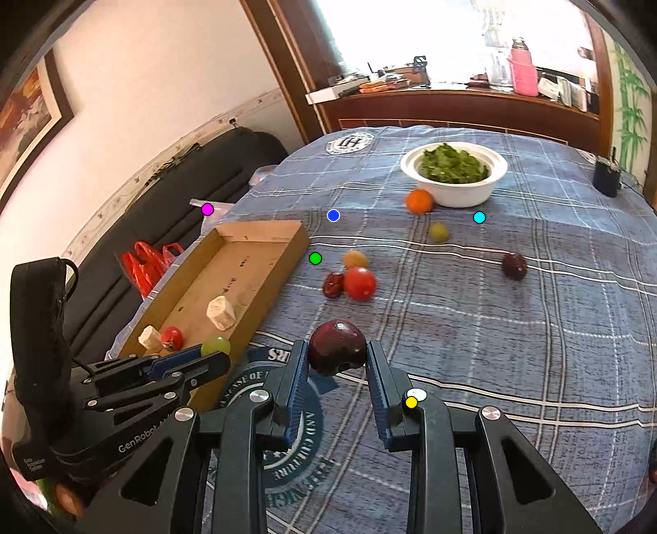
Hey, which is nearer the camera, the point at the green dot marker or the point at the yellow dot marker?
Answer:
point at the yellow dot marker
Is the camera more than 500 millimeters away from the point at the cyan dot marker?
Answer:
Nope
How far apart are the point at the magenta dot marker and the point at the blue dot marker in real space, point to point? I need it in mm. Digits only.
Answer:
846
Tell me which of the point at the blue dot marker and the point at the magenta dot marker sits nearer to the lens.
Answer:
point at the blue dot marker
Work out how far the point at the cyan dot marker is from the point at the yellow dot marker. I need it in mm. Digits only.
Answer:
276
